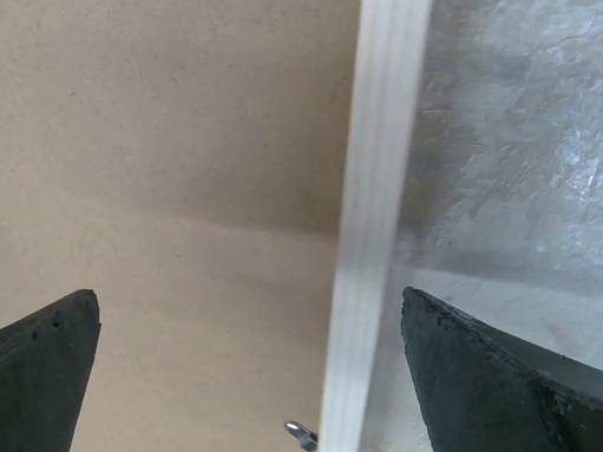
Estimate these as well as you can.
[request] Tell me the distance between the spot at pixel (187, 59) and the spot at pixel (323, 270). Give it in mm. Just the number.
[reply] 82
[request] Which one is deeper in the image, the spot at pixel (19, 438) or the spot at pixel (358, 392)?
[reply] spot at pixel (358, 392)
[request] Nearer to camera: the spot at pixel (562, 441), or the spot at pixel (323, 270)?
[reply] spot at pixel (562, 441)
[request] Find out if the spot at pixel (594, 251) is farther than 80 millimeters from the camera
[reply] yes
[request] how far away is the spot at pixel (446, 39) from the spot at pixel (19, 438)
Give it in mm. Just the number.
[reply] 131
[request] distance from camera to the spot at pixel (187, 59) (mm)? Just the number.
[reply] 151
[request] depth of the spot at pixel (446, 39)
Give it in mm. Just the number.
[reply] 131
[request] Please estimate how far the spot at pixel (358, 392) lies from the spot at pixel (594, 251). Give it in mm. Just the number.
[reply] 90
